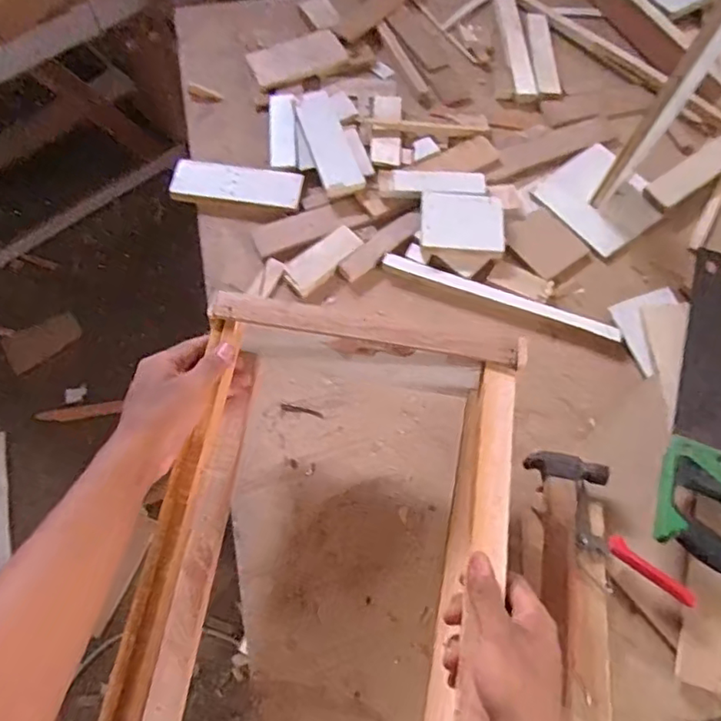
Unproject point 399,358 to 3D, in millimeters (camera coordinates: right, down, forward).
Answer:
(39, -2, 595)

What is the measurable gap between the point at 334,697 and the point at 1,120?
1.465 m

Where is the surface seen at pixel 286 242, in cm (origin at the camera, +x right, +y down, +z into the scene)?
(-10.5, -16.6, 83.7)

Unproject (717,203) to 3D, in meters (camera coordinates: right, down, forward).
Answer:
(0.538, -0.237, 0.895)

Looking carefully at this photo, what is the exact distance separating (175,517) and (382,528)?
26.1 cm

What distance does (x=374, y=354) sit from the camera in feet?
1.932

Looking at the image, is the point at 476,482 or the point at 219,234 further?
the point at 219,234

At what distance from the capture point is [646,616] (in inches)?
24.97

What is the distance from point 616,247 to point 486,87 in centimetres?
35.5

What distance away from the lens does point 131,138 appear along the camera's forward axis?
65.18 inches

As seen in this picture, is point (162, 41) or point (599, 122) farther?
point (162, 41)

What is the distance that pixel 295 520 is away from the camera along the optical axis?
0.679 meters

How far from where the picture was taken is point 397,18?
103.2cm

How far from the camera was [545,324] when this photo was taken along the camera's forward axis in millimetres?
799

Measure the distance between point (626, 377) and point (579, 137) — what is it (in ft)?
1.330

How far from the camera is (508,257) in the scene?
0.819 metres

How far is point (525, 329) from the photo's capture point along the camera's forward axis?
0.797 m

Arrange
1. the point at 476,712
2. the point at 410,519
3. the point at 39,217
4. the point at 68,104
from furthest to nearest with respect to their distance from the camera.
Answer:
the point at 39,217 > the point at 68,104 > the point at 410,519 > the point at 476,712

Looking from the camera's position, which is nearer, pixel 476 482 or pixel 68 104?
pixel 476 482

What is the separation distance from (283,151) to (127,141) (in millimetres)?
985

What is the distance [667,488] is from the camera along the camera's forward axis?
642 mm

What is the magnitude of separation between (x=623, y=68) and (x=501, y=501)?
866 mm

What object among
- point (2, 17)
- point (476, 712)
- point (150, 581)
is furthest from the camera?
point (2, 17)
